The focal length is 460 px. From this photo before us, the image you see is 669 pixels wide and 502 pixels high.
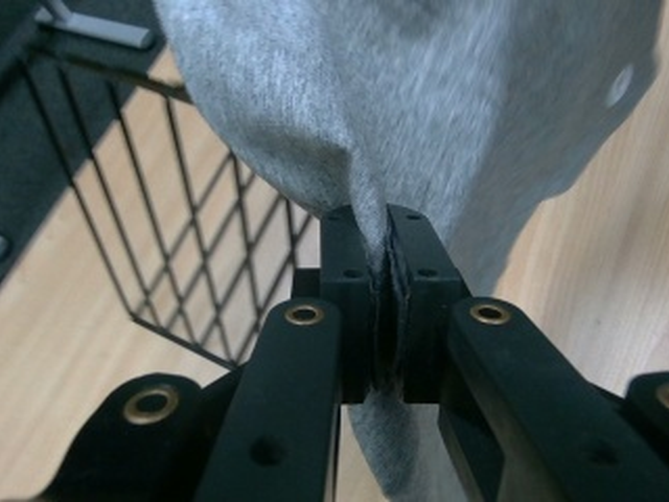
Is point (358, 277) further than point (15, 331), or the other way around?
point (15, 331)

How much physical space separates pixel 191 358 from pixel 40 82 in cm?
160.8

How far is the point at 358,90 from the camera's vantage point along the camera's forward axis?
0.110 metres

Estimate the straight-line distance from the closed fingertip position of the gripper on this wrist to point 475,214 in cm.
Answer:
5.3

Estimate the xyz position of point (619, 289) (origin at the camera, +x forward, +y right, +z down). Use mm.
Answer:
(287, 183, 25)

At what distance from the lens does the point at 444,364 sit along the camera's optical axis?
84 mm

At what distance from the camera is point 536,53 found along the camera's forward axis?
0.138 metres

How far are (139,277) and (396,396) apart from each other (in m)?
0.314

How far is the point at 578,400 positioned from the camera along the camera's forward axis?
56 mm

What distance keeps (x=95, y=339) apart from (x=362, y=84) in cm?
32.8

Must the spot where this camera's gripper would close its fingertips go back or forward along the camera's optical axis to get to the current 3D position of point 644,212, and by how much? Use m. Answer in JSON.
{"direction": "forward", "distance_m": 0.192}

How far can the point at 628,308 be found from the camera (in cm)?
28.2

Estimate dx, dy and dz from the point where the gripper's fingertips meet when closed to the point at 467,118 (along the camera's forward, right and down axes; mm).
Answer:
(11, 25, -38)

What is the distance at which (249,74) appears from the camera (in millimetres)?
99

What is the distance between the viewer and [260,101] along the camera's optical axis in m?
0.100

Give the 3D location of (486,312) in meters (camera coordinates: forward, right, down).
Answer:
(0.077, 0.026, 0.010)

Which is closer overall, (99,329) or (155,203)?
(99,329)

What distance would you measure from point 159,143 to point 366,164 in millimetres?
362

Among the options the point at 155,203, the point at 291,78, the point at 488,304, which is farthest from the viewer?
the point at 155,203

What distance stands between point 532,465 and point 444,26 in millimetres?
104

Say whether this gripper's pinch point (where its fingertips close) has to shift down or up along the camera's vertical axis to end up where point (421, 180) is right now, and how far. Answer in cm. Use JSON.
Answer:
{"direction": "up", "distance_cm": 2.1}

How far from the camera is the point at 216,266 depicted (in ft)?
1.170

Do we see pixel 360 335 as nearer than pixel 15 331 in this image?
Yes

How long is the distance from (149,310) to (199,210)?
9.0 centimetres

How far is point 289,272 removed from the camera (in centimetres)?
34.1

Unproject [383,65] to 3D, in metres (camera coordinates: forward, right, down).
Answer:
(0.115, 0.013, -0.047)

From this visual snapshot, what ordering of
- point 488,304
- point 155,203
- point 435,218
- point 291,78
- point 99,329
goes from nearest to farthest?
point 488,304 < point 291,78 < point 435,218 < point 99,329 < point 155,203
